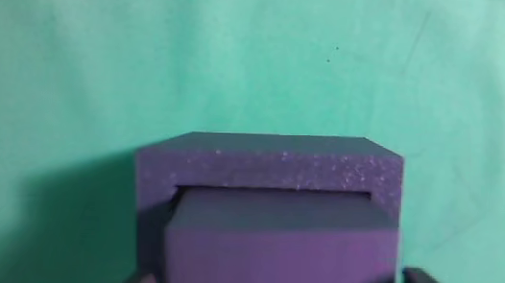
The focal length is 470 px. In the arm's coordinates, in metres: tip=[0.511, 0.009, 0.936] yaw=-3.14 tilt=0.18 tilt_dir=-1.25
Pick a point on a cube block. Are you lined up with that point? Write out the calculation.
Cube block: pixel (279, 269)
Going straight down, the gripper lands at: (277, 262)
Error right in the picture ≈ 0.001 m
Error up in the picture ≈ 0.006 m
Picture right, in the arm's axes = (cos(yaw), sin(yaw)) = (cos(-3.14), sin(-3.14)) = (-1.000, -0.002)
Picture up, in the arm's axes = (-sin(yaw), cos(yaw)) = (0.002, -1.000)
Move = error right · picture right + error up · picture up = 0.001 · (-1.000, -0.002) + 0.006 · (0.002, -1.000) = (-0.001, -0.006) m
Target = tip + move = (0.511, 0.009) + (-0.001, -0.006) = (0.510, 0.003) m
Length of the move = √((-0.001)² + (-0.006)²) = 0.006 m
Lined up (within 0.02 m)? 0.006 < 0.02, so yes
